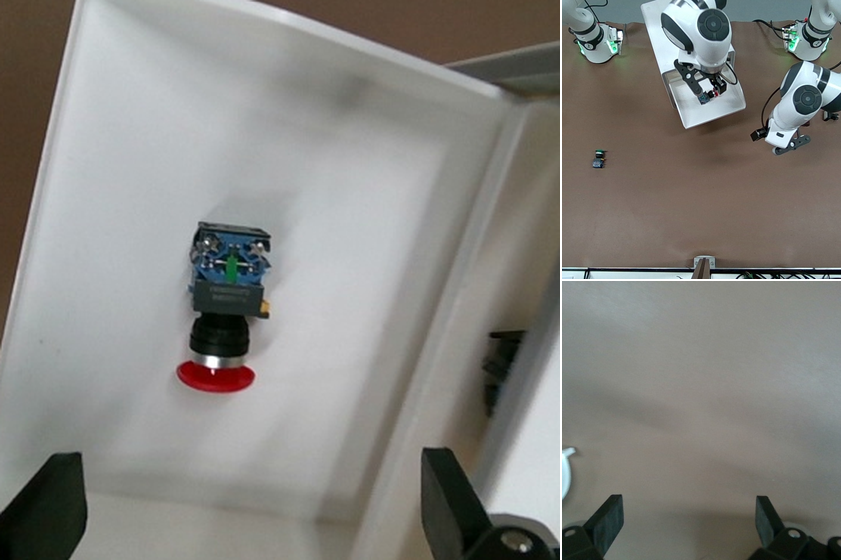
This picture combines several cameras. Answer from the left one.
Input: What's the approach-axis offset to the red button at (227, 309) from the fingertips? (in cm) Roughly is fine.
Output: 11 centimeters.
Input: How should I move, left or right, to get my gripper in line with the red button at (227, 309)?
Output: That's left.
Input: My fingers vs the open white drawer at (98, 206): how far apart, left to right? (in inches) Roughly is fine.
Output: 3 inches left to line up with the open white drawer at (98, 206).
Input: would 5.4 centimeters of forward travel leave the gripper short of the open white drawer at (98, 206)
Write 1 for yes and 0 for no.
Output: 1
